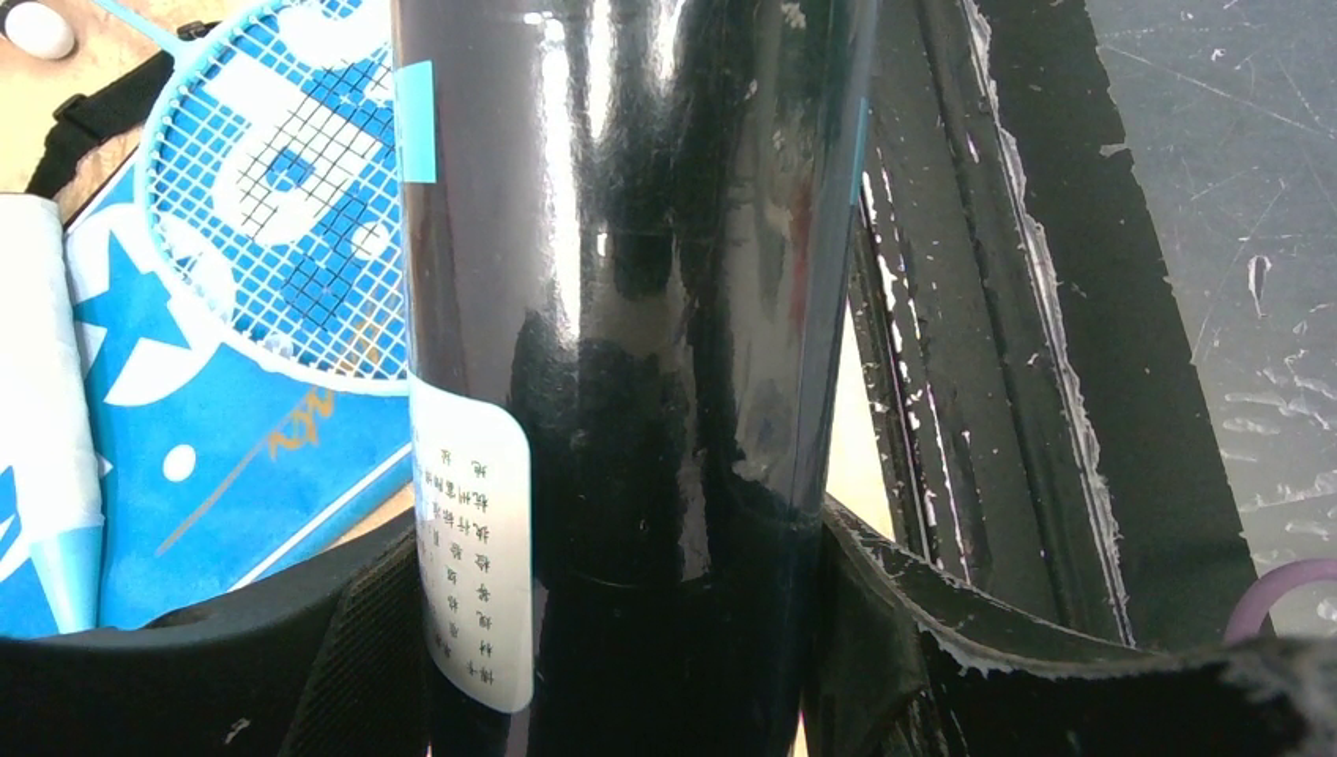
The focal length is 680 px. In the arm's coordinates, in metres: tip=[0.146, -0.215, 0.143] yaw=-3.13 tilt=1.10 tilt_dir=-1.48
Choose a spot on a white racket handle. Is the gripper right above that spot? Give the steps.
White racket handle: pixel (43, 429)
Spot straight below the gripper: (643, 499)
Gap right in the image ≈ -0.281 m
Gap up in the image ≈ 0.041 m
Image right, in the arm's axes = (cos(yaw), sin(yaw)) = (cos(-3.13), sin(-3.13)) = (-1.000, -0.012)
Image up, in the arm's axes = (-sin(yaw), cos(yaw)) = (0.012, -1.000)
Move = gap right * image right + gap up * image up = -0.281 * (-1.000, -0.012) + 0.041 * (0.012, -1.000) = (0.281, -0.038) m
New position = tip + move = (0.146, -0.215) + (0.281, -0.038) = (0.427, -0.253) m
Length of the move = sqrt(0.281^2 + (-0.038)^2) = 0.284 m
Lined up (within 0.02 m)? 0.284 >= 0.02, so no
